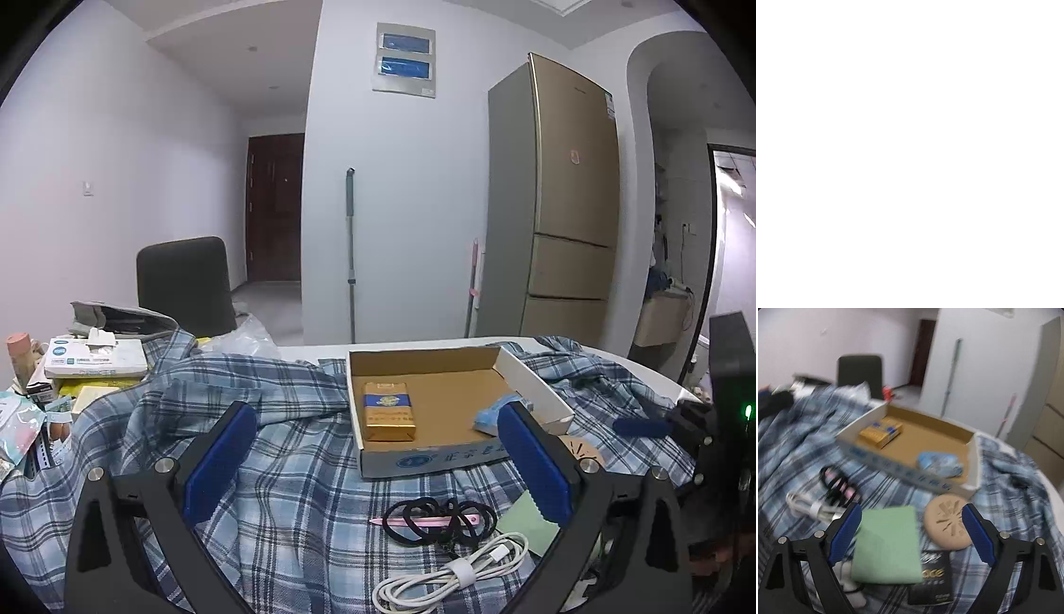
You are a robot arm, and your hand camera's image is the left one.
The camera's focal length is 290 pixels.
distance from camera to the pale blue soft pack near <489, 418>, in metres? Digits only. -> 0.286
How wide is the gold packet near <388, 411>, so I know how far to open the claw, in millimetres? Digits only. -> 52
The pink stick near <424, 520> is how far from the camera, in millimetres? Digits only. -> 188
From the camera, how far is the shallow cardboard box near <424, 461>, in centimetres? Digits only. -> 23.3
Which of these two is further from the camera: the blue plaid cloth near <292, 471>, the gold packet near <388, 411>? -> gold packet
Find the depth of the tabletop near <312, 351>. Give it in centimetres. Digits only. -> 48.5
